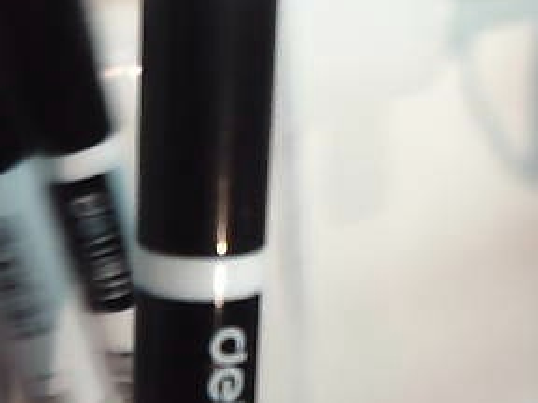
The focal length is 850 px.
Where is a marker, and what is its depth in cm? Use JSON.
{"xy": [206, 13], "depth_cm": 8.2}
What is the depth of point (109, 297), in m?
0.153
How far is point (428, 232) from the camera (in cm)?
23.0
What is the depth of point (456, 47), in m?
0.219
